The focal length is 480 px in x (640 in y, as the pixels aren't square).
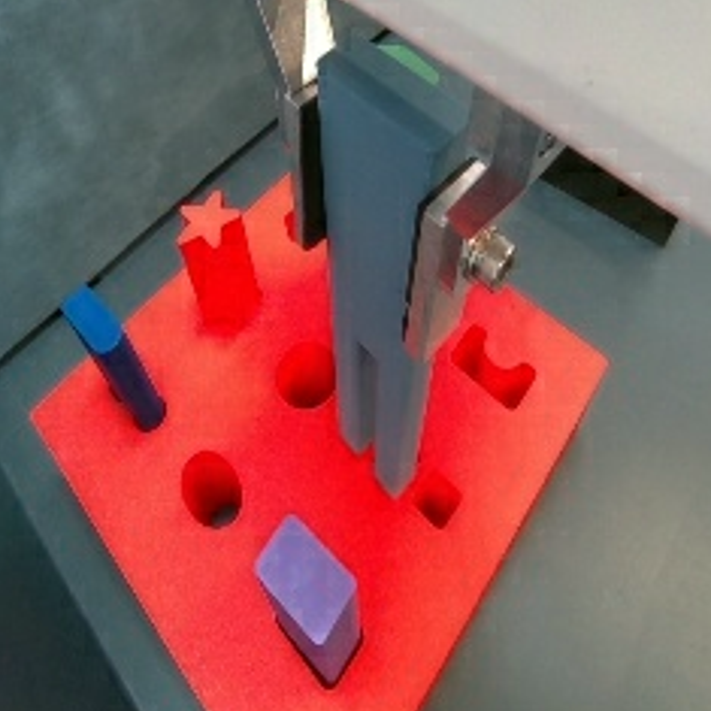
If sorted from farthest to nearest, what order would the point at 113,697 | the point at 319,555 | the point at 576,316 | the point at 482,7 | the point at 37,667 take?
the point at 576,316, the point at 113,697, the point at 37,667, the point at 319,555, the point at 482,7

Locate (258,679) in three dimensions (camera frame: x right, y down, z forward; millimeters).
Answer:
(-41, 102, 194)

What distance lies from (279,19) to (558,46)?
0.077 metres

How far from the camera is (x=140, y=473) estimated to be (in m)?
0.240

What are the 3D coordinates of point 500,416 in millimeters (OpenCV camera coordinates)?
(75, 24, 248)

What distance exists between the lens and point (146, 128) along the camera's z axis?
394 mm

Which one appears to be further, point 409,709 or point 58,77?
point 58,77

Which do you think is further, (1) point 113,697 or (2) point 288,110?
(1) point 113,697

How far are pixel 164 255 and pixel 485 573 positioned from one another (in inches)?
12.13

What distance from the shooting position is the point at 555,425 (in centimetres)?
24.4

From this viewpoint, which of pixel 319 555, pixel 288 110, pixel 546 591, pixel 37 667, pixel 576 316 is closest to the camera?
pixel 288 110

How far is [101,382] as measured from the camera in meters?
0.268

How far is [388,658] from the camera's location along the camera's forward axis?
0.645ft

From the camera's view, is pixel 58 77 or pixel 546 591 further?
pixel 58 77

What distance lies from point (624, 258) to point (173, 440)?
1.093ft

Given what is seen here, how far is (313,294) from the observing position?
0.291 m

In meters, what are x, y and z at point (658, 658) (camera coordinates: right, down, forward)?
(0.152, 0.114, 0.238)

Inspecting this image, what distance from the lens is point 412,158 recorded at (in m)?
0.111

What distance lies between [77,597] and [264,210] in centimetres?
21.5

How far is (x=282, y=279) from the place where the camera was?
298mm

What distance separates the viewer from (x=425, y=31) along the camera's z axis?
0.080 m

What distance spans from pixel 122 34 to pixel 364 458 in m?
0.339

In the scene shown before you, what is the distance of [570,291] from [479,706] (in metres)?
0.225
